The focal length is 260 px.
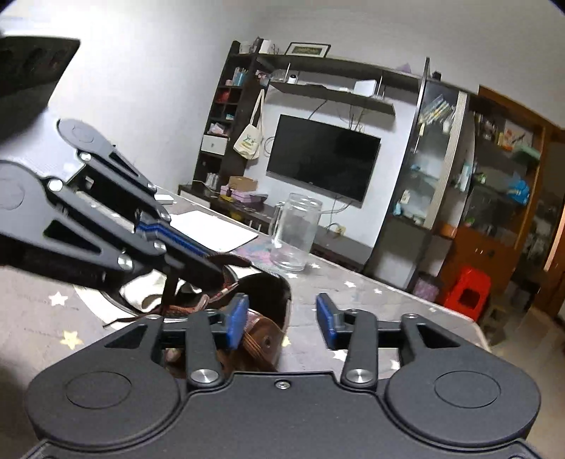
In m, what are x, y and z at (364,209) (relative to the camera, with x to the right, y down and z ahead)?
(0.707, -0.211, 2.226)

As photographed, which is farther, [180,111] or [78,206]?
[180,111]

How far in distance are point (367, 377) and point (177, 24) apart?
2542mm

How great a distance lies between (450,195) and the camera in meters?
1.767

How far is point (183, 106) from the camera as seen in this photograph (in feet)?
6.893

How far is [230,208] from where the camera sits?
229.9 centimetres

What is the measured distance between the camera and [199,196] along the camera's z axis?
242.8cm

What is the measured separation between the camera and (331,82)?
2.084 metres

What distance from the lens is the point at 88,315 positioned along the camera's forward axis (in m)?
0.222

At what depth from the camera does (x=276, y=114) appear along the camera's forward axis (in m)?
2.437

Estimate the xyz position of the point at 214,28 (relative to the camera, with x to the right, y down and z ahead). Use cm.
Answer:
(-65.8, -197.4, 190.0)

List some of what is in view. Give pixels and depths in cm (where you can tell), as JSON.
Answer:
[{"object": "lace", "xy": [200, 303]}, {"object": "empty glass mug", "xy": [295, 233]}, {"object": "white sheet", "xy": [212, 230], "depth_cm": 58.2}, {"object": "brown shoe", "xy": [263, 335], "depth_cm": 17.3}]

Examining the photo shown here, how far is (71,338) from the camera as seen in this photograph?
0.599 feet

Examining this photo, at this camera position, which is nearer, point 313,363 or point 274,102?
point 313,363

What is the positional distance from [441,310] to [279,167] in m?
2.203

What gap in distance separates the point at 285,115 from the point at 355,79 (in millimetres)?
765
